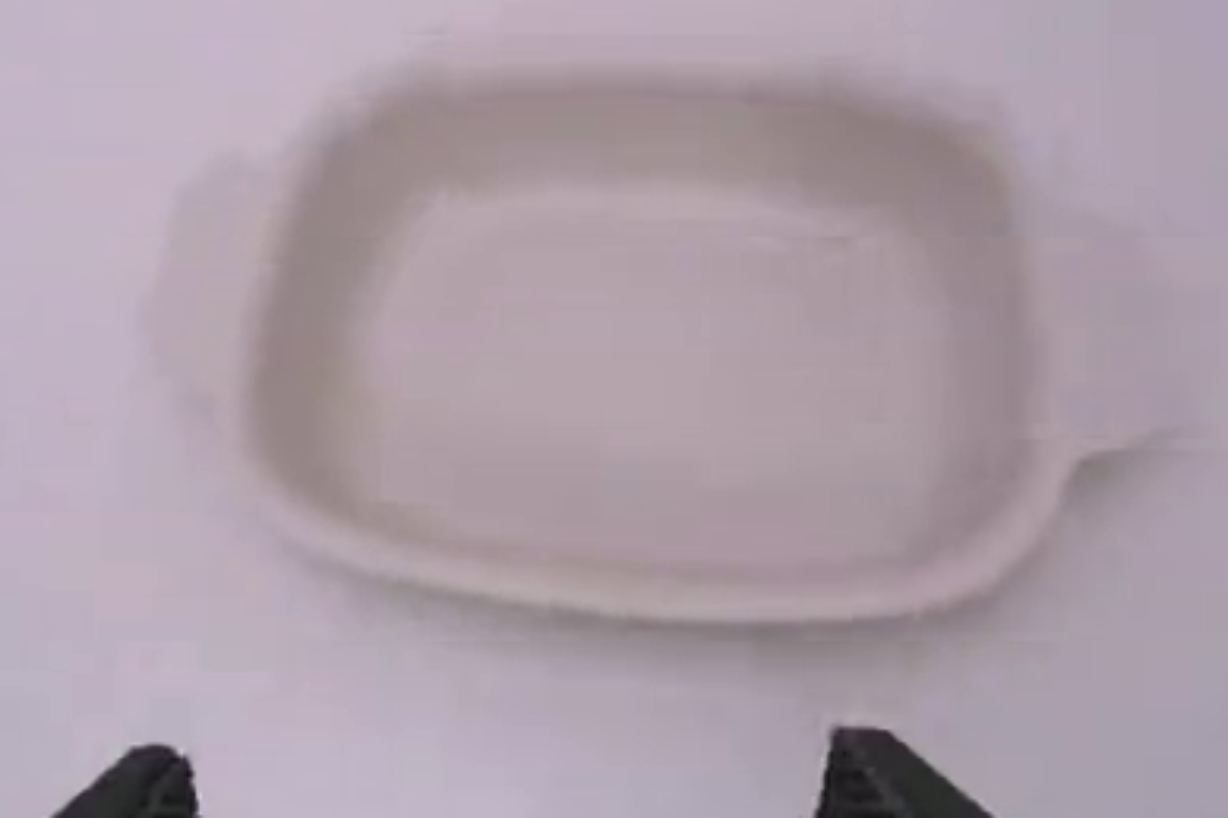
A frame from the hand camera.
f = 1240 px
Along the camera's viewing axis, the white rectangular baking dish @ (639, 582) is 10.6 inches out.
Taking its longest dimension, the white rectangular baking dish @ (639, 582) measures about 8.8 inches.
